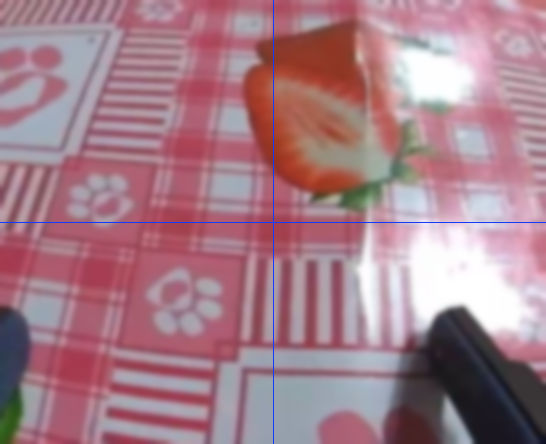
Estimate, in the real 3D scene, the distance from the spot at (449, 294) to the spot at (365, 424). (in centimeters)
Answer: 4.3
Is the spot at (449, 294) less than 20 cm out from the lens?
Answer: Yep.
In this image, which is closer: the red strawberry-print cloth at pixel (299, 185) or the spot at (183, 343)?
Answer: spot at (183, 343)
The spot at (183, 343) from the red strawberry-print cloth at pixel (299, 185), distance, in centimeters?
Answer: 5.7
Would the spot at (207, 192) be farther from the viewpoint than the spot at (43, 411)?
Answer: Yep.
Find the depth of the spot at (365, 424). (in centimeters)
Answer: 10.8
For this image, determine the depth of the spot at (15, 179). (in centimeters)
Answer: 13.5
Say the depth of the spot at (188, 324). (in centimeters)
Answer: 11.8
